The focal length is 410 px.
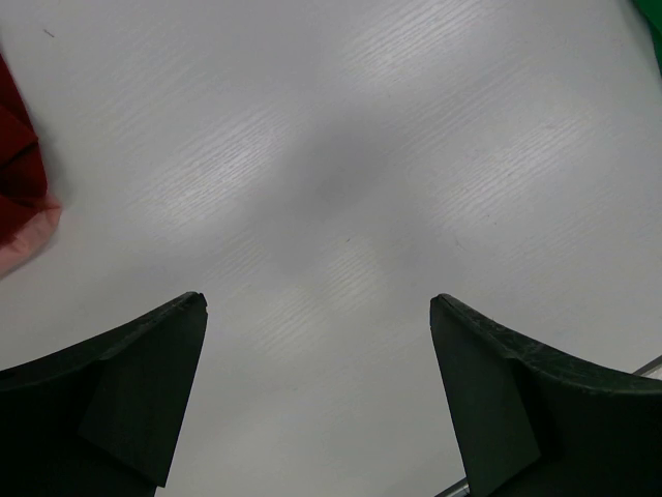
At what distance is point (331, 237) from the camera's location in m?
0.289

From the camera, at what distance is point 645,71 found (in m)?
0.282

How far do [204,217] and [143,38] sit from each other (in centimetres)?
11.6

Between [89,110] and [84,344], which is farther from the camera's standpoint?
[89,110]

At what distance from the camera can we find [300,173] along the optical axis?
27.7 centimetres

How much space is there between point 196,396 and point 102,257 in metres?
0.123

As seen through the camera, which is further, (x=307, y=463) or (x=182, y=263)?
(x=307, y=463)

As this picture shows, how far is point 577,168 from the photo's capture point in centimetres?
29.4

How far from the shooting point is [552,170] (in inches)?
11.52

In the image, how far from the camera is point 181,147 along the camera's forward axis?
26.6 cm

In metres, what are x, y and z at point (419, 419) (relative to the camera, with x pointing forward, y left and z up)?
(0.332, -0.070, -0.136)

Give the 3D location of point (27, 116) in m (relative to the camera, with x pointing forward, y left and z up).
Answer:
(0.250, 0.192, 0.086)

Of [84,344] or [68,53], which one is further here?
[68,53]

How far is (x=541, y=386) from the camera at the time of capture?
71 millimetres

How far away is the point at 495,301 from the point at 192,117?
257 millimetres

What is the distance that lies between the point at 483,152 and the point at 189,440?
0.312 meters

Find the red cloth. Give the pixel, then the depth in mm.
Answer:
[16,155], 238 mm

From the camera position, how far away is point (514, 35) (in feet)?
0.880
